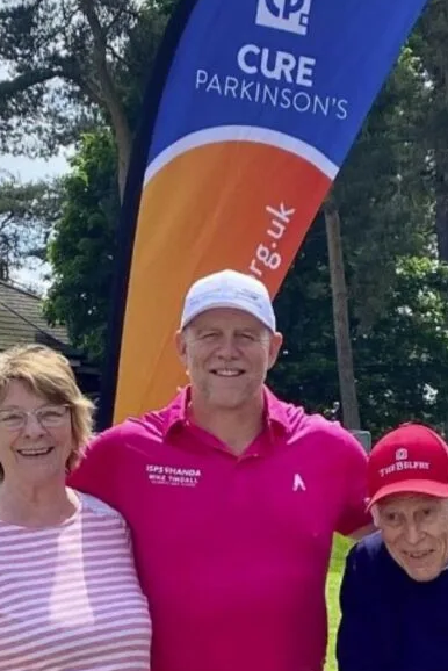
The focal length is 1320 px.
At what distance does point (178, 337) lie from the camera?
345 cm

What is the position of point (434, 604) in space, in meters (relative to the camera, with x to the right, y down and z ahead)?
(0.48, 0.61, 2.96)

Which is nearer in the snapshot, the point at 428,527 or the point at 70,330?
the point at 428,527

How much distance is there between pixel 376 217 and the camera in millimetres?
29678

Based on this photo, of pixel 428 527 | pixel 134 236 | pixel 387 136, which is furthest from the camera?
pixel 387 136

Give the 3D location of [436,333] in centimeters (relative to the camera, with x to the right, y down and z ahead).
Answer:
(551, -5, 3395)

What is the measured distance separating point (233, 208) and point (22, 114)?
87.7 feet

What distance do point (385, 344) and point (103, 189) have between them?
317 inches

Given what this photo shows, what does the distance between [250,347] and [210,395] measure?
160mm

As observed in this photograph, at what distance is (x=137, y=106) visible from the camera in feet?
93.8

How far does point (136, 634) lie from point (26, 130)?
101 ft

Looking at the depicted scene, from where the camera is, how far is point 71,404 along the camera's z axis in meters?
3.20

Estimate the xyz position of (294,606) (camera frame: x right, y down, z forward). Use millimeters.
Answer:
(168, 652, 3127)

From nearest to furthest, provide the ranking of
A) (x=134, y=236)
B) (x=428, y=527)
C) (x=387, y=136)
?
(x=428, y=527), (x=134, y=236), (x=387, y=136)

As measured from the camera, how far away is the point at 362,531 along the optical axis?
11.2ft

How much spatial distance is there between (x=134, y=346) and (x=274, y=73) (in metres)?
1.21

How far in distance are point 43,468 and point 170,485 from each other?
0.32 metres

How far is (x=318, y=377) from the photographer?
3193cm

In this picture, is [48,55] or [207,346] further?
[48,55]

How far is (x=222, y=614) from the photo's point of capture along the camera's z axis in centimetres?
307

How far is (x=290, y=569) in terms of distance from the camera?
10.3 ft

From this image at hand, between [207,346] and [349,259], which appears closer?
[207,346]

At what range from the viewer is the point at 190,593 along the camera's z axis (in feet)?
10.1
